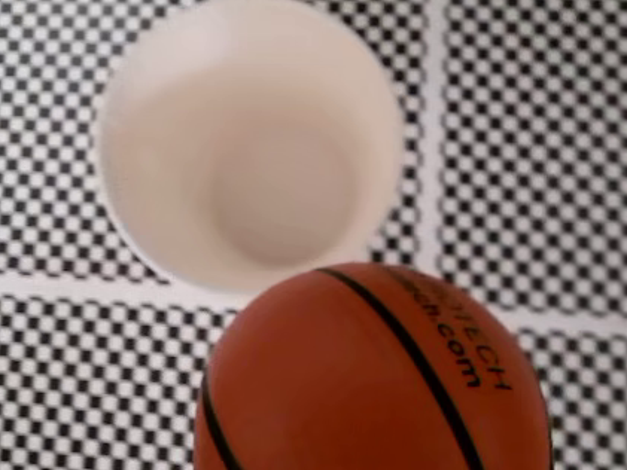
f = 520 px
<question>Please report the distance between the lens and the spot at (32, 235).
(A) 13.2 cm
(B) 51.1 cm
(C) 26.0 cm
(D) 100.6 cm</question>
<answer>C</answer>
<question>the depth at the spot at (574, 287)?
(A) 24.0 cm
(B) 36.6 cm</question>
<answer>A</answer>
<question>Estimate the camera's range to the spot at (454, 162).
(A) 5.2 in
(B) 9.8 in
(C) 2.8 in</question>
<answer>B</answer>
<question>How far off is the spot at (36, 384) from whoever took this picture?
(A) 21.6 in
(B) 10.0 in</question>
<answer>B</answer>
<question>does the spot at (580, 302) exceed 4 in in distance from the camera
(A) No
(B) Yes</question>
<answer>B</answer>
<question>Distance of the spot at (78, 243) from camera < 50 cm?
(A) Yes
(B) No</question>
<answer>A</answer>
